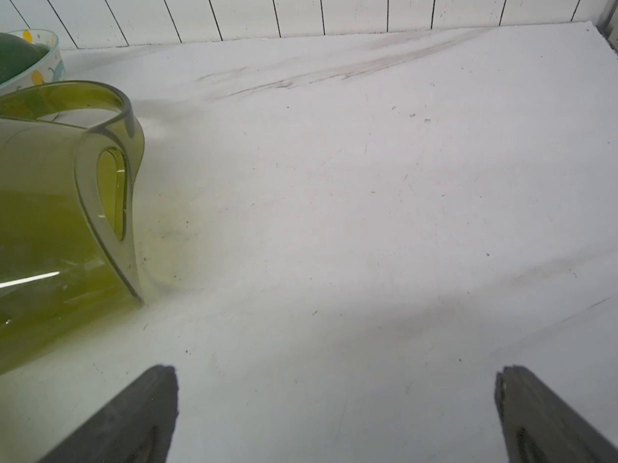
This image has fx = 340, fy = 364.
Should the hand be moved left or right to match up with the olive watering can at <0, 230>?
left
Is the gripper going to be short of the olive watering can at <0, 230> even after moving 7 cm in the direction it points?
no
